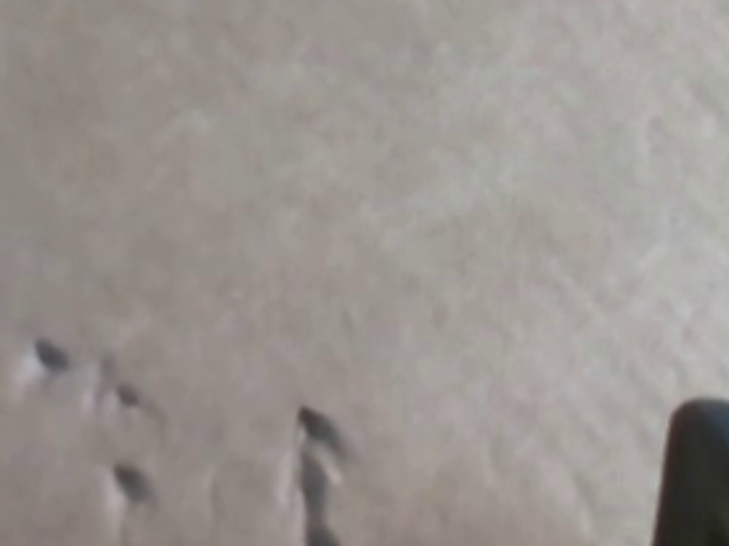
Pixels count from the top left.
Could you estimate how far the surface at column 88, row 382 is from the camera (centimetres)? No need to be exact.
Roughly 12 cm.
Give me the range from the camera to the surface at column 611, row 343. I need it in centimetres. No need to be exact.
Roughly 14 cm from the viewpoint.
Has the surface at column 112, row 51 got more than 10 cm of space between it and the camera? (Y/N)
Y
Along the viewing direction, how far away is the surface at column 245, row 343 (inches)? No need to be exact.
Depth: 5 in.
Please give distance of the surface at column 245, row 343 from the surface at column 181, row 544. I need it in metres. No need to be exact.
It comes to 0.02 m.
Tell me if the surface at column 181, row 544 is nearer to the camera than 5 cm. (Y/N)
N
